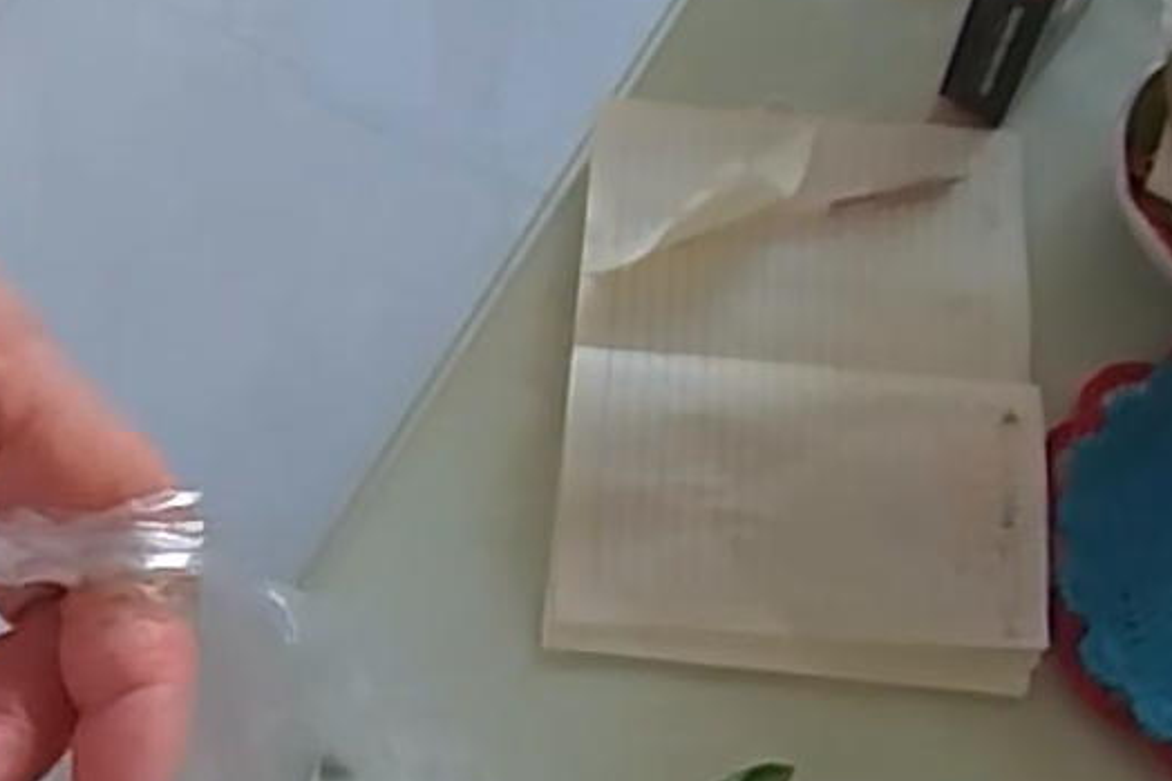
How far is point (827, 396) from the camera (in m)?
0.645
